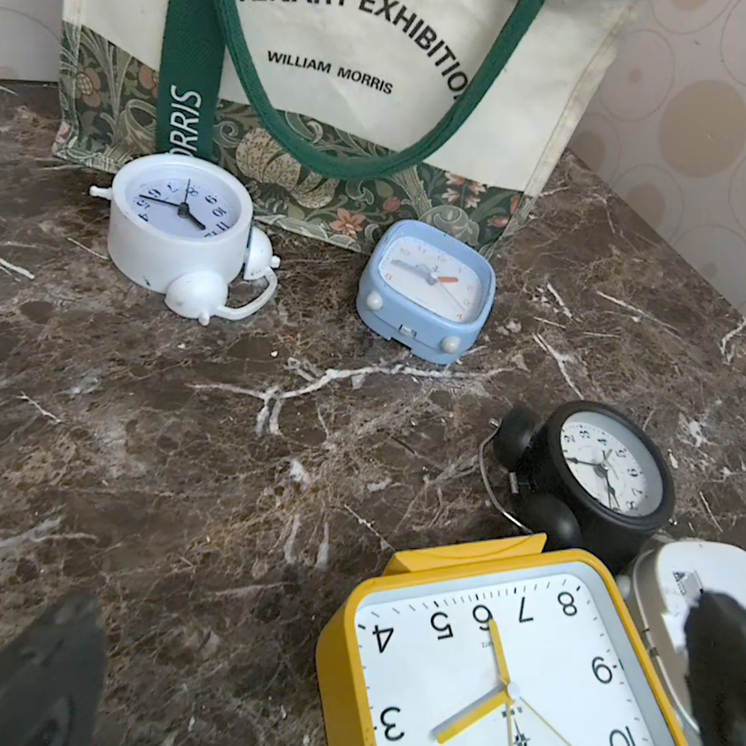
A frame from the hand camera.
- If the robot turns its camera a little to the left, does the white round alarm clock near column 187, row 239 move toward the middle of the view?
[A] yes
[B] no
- A
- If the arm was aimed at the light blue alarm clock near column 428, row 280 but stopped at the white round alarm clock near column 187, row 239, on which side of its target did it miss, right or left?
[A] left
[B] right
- A
